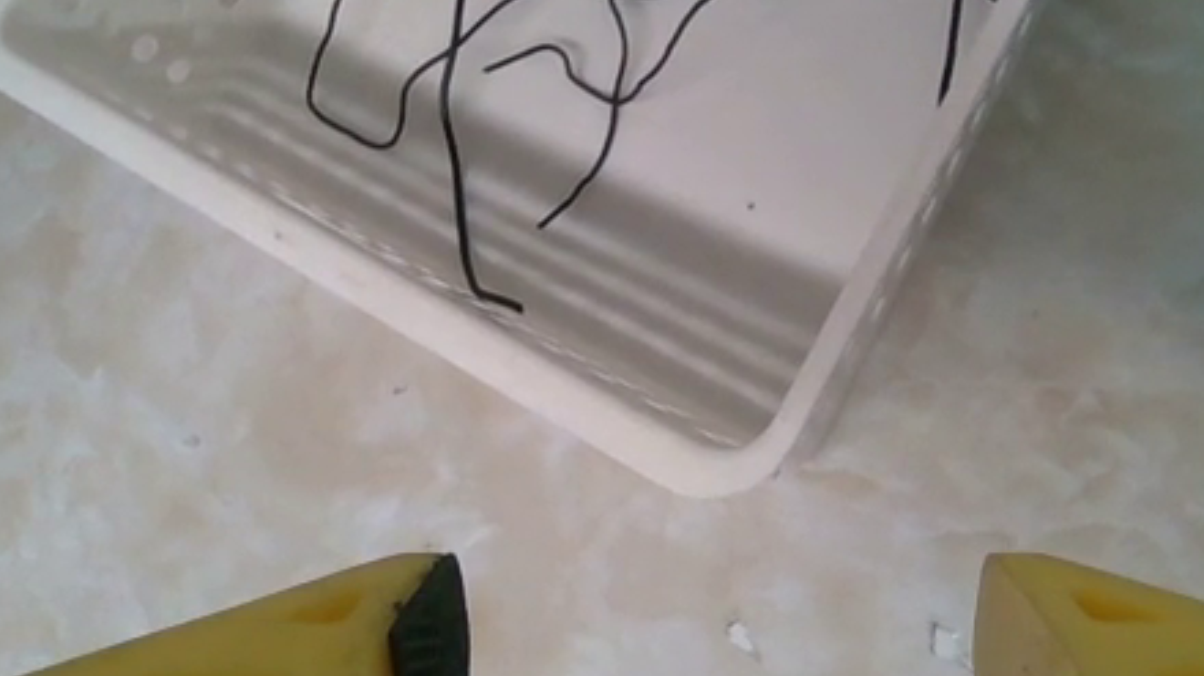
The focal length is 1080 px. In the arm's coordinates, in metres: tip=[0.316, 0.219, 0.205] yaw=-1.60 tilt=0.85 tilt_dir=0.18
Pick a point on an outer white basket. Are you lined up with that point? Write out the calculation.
Outer white basket: at (707, 296)
Going straight down, the gripper lands at: (895, 618)
Gap right in the image ≈ -0.047 m
Gap up in the image ≈ 0.086 m
Image right, in the arm's axes = (cos(yaw), sin(yaw)) = (cos(-1.60), sin(-1.60)) = (-0.029, -1.000)
Image up, in the arm's axes = (-sin(yaw), cos(yaw)) = (1.000, -0.029)
Move = gap right × image right + gap up × image up = -0.047 × (-0.029, -1.000) + 0.086 × (1.000, -0.029) = (0.087, 0.045) m
Goal = tip + move = (0.316, 0.219) + (0.087, 0.045) = (0.403, 0.264) m
Distance to move = √(0.087² + 0.045²) = 0.098 m
Lined up (within 0.02 m)? 0.098 ≥ 0.02, so no
